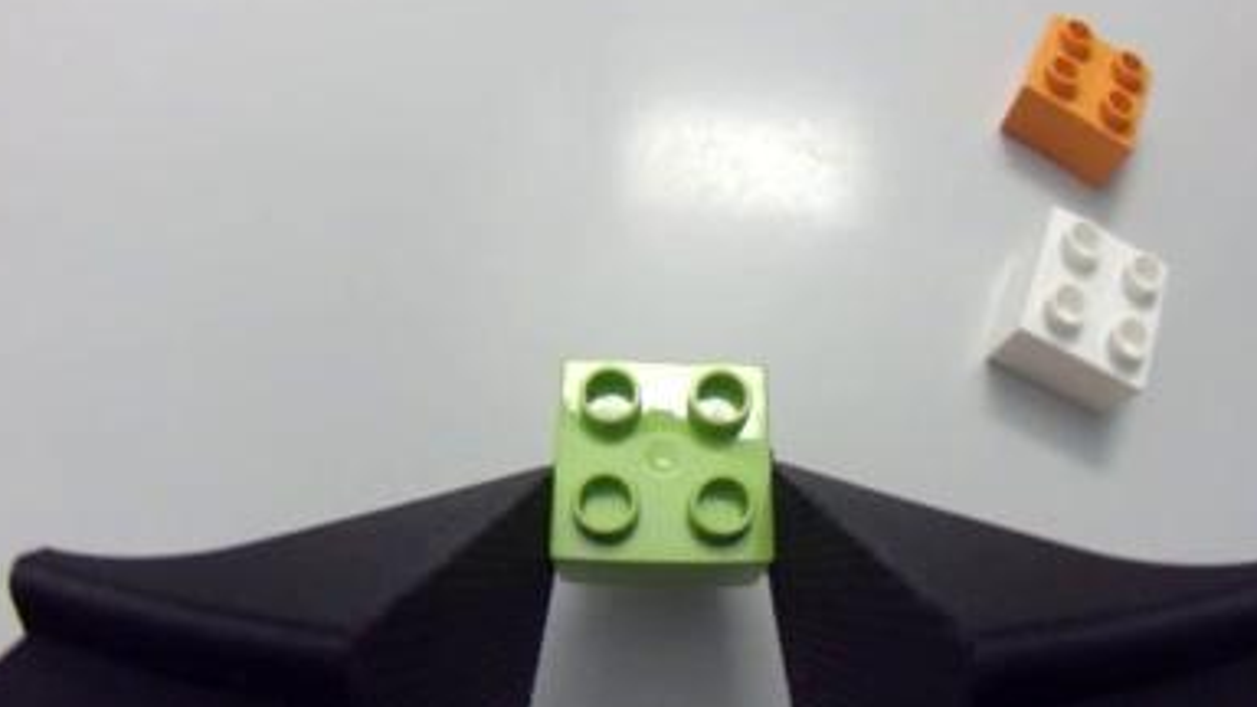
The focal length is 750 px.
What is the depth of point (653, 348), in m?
0.153
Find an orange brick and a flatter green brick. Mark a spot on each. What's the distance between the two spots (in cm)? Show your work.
Orange brick: at (1072, 116), depth ≈ 15.3 cm
Flatter green brick: at (666, 423), depth ≈ 11.2 cm
Difference across the image ≈ 11.4 cm
Depth difference = 15.3 - 11.2 = 4.1 cm
Straight-line distance = √(difference across the image² + depth difference²) = √(11.4² + 4.1²) = 12.1 cm
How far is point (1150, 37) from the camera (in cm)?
18.6
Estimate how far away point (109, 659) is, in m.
0.036
